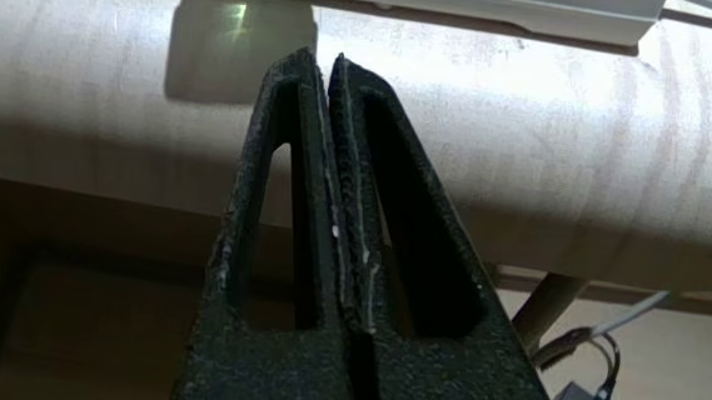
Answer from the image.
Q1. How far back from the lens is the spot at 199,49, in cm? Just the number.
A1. 26.6

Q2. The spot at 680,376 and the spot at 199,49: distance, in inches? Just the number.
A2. 53.3

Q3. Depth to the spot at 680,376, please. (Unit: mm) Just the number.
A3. 1440

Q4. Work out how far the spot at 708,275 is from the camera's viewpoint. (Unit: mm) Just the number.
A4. 319

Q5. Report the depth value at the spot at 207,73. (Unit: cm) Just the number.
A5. 26.5

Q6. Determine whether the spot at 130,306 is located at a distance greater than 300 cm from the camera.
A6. no

